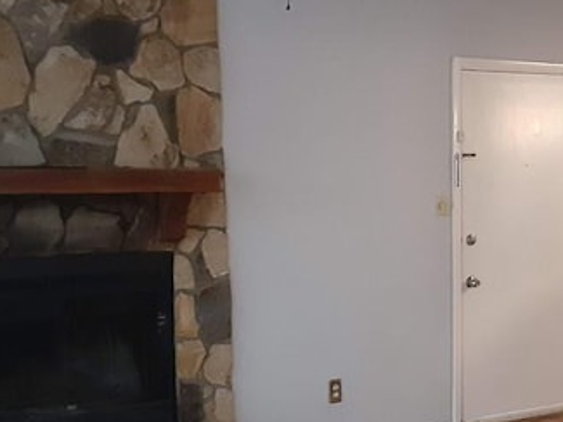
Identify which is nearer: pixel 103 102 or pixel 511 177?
pixel 103 102

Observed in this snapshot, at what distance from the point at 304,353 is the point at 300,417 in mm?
318

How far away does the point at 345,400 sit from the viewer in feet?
13.2

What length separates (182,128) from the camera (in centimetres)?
372

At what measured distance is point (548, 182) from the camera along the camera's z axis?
4452mm

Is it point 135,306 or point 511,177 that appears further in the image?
point 511,177

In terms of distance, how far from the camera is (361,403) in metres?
4.05

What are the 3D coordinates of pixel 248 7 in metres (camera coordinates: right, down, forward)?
(-0.14, -0.91, 3.82)

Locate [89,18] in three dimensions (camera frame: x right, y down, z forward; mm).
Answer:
(-780, -788, 3587)

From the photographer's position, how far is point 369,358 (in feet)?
13.3

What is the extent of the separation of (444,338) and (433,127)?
43.5 inches

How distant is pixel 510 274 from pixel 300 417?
4.64 ft

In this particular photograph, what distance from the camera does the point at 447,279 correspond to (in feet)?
13.8

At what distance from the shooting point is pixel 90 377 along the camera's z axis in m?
3.62

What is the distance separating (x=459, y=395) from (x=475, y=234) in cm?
87

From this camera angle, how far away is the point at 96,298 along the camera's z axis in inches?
141

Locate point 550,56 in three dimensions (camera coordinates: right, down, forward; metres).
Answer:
(1.46, -0.85, 4.41)

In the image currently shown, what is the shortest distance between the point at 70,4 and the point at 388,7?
1.48m

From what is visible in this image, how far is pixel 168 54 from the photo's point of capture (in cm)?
370

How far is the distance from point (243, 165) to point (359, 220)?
0.65m
